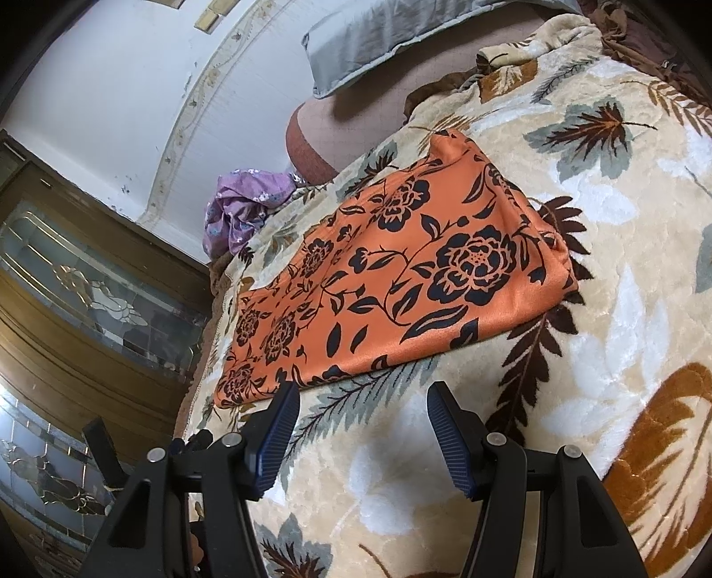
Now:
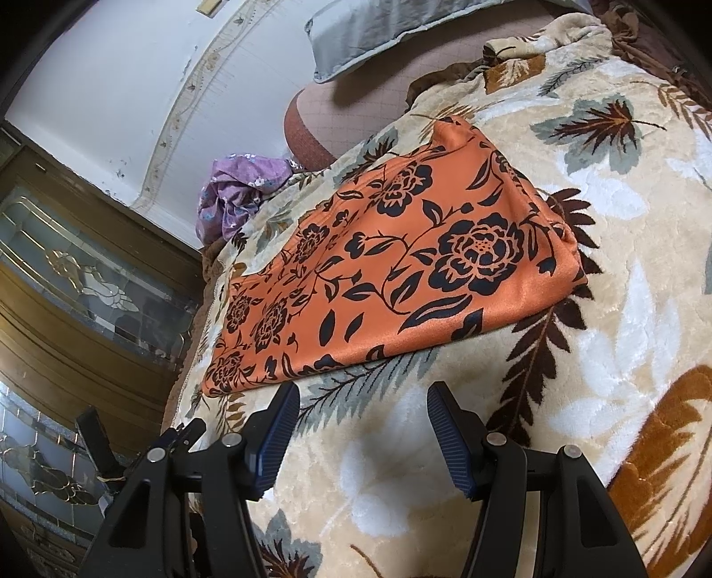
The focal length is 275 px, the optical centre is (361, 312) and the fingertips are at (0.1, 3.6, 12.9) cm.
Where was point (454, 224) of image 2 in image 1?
[450, 238]
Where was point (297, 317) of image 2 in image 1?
[305, 330]
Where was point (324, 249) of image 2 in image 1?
[329, 264]
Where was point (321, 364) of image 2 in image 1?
[329, 374]
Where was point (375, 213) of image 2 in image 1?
[376, 228]
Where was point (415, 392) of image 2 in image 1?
[418, 398]
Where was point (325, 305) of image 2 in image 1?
[331, 318]
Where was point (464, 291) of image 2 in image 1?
[460, 302]
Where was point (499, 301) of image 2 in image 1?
[493, 310]
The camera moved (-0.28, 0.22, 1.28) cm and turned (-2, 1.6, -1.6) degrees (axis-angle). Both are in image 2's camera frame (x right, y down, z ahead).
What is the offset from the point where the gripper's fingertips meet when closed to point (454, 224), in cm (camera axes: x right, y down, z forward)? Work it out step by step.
Match in image 1: (450, 238)
Lens distortion: small
With the camera's turn undone = (450, 238) rotated by (2, -1.6, 1.6) degrees = (445, 231)
Shift in x = 445 − 454 = -9 px, too small to triangulate
Depth by eye ≈ 19.2 cm
Right of the camera ≈ 7.0 cm
Down from the camera ≈ -6.6 cm
Offset = (right, down, depth) − fingertips = (7.0, -6.6, 19.2) − (0.1, 3.6, 12.9) = (6.9, -10.2, 6.3) cm
Between the fingers? no
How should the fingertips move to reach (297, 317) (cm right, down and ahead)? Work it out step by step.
Match in image 1: (305, 330)
Lens distortion: small
With the camera's turn undone = (305, 330) rotated by (2, -1.6, 1.6) degrees = (297, 319)
Shift in y = 319 − 317 = 2 px, too small to triangulate
Depth by eye ≈ 26.3 cm
Right of the camera = (x − centre x) × depth ÷ focal length = (297 − 361) × 26.3 ÷ 275 = -6.1 cm
Down from the camera = (y − centre y) × depth ÷ focal length = (317 − 312) × 26.3 ÷ 275 = 0.5 cm
Offset = (right, down, depth) − fingertips = (-6.1, 0.5, 26.3) − (0.1, 3.6, 12.9) = (-6.2, -3.1, 13.4) cm
Between the fingers? no
